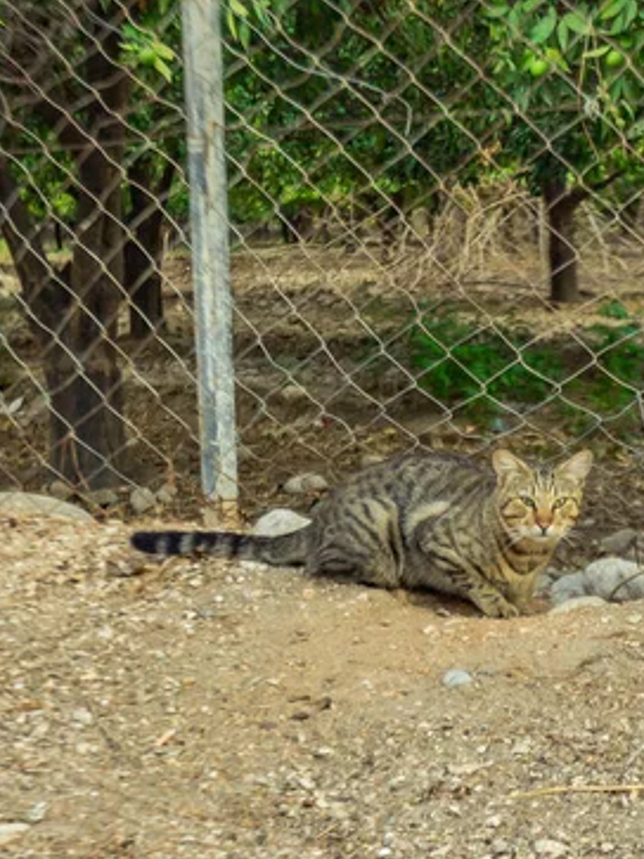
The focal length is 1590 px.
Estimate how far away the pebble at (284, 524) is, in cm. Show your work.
Edge pixels: (254, 523), (309, 523)
Physical size ≈ 16.8 cm
Size in pixels = 309 - 254 = 55 px
Distance = focal length * physical size / size in pixels = 1590 * 16.8 / 55 = 485.7 cm
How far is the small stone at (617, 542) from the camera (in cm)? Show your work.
Edge pixels: (598, 551), (637, 535)
Physical size ≈ 14.7 cm
Size in pixels = sqrt((637 - 598)^2 + (551 - 535)^2) = 42 px
Distance = focal length * physical size / size in pixels = 1590 * 14.7 / 42 = 556.5 cm
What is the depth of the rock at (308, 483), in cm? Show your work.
Edge pixels: (281, 485), (329, 485)
Physical size ≈ 19.4 cm
Size in pixels = 329 - 281 = 48 px
Distance = focal length * physical size / size in pixels = 1590 * 19.4 / 48 = 642.6 cm
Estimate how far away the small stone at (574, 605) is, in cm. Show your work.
Edge pixels: (549, 611), (607, 601)
Physical size ≈ 15.1 cm
Size in pixels = sqrt((607 - 549)^2 + (611 - 601)^2) = 59 px
Distance = focal length * physical size / size in pixels = 1590 * 15.1 / 59 = 406.9 cm
